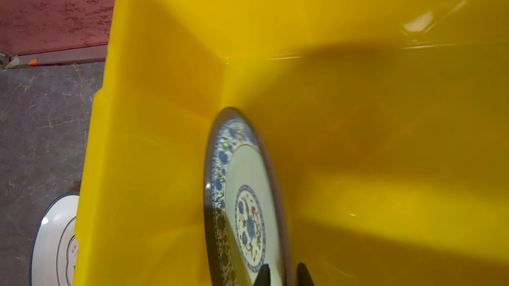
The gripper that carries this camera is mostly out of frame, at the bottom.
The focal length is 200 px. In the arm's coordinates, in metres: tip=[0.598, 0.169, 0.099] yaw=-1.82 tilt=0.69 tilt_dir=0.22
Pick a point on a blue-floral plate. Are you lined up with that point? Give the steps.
Blue-floral plate: at (248, 218)
Spot straight below the gripper: (280, 278)
Offset right in the picture ≈ -0.033 m
Offset up in the picture ≈ 0.023 m
Picture right, in the arm's axes = (cos(yaw), sin(yaw)) = (cos(-1.82), sin(-1.82)) = (-0.247, -0.969)
Picture up, in the arm's axes = (-sin(yaw), cos(yaw)) = (0.969, -0.247)
Move = offset right × picture right + offset up × picture up = -0.033 × (-0.247, -0.969) + 0.023 × (0.969, -0.247) = (0.030, 0.026) m
New position = tip + move = (0.598, 0.169) + (0.030, 0.026) = (0.628, 0.195) m
Length of the move = √(0.030² + 0.026²) = 0.040 m
Lined up (within 0.02 m)? 0.040 ≥ 0.02, so no
